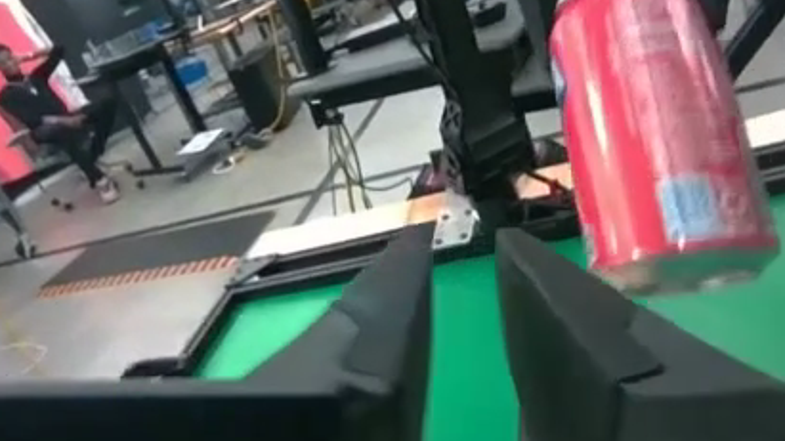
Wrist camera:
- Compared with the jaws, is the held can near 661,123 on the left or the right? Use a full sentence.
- The lateral correction needed for the held can near 661,123 is to the right.
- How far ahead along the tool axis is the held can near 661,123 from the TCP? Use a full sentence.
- The approach-axis offset between the TCP and the held can near 661,123 is 4.1 inches.
